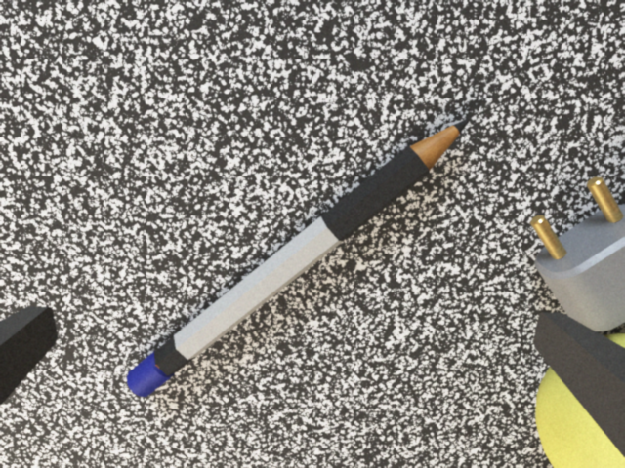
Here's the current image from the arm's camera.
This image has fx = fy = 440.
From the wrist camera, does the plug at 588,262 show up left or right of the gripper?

It's right for the plug at 588,262.

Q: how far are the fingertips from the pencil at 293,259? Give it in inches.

The fingertips are 1.5 in from the pencil at 293,259.

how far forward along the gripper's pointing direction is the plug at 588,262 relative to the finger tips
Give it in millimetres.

Still 28 mm.

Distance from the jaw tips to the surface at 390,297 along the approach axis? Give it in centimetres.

Something like 4.8 cm.

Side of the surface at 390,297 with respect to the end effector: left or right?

Right, that's it.

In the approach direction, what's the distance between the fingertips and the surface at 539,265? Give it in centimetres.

About 3.9 cm along the axis.

